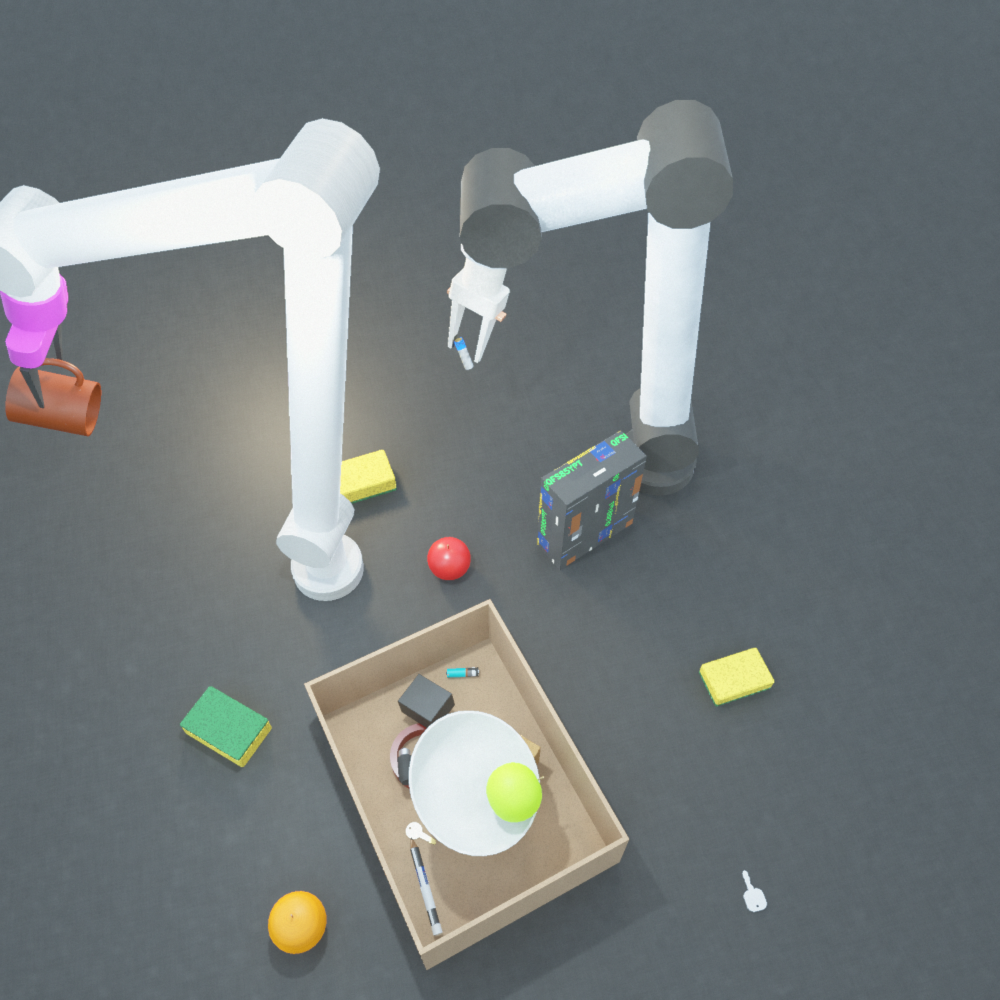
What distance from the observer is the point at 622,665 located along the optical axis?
59.07 inches

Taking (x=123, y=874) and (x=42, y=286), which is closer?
(x=42, y=286)

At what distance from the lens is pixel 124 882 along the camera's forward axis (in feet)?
4.310

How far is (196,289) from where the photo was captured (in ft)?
6.510

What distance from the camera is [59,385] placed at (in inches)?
54.61

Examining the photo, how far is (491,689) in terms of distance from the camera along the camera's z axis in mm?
1474

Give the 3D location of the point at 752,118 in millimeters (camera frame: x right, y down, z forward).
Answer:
(625, -944, 2330)

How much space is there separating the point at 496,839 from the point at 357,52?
6.838 ft

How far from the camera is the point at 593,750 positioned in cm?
142.2

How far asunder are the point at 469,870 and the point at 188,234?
2.987ft

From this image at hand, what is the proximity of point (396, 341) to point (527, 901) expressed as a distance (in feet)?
3.634

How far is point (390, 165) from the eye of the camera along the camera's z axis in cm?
222.2

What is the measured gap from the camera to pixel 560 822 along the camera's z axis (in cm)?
135.8

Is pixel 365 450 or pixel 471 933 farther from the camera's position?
pixel 365 450

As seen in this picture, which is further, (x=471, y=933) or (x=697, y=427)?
(x=697, y=427)

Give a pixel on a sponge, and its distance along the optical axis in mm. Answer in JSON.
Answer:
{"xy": [366, 477], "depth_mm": 1664}

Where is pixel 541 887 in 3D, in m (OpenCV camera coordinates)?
(0.053, 0.493, 1.197)

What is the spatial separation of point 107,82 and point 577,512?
5.989 feet

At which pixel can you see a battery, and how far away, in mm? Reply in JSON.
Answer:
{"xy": [462, 672], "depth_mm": 1475}
